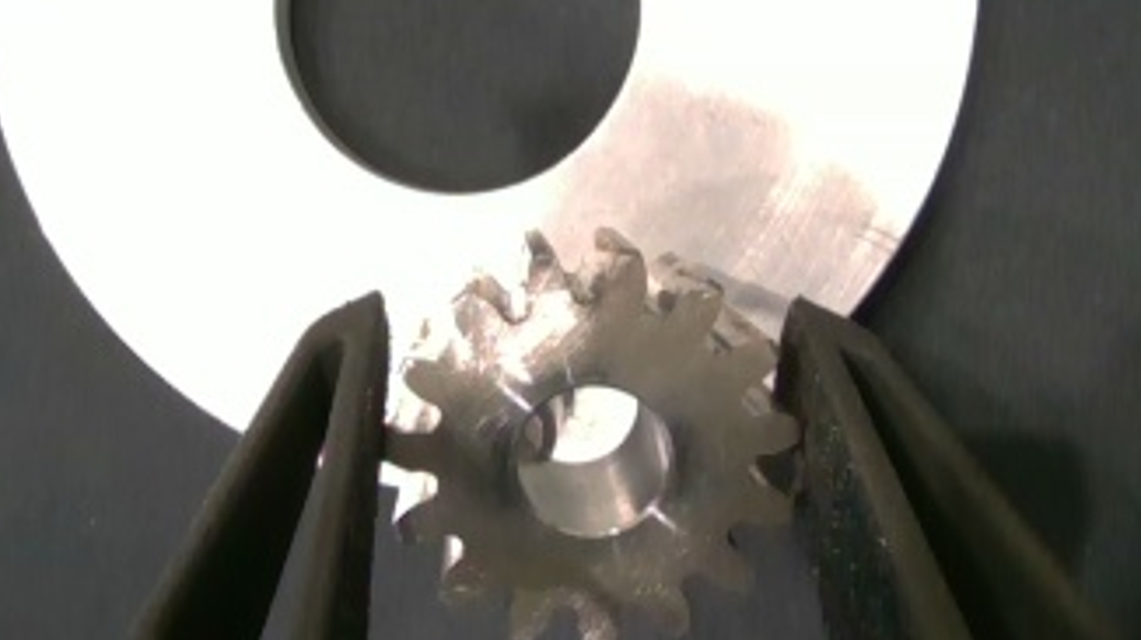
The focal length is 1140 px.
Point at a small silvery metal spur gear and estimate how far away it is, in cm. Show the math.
Pixel: (663, 407)
Opposite edges: (492, 594), (708, 288)
Size in pixels = √((708 - 492)² + (594 - 288)²) = 375 px
Actual size ≈ 3.8 cm
Distance from the camera = focal length · actual size / size in pixels = 1140 · 3.8 / 375 = 11.6 cm
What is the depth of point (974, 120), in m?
0.15
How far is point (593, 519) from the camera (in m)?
0.12
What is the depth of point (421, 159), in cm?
16.2
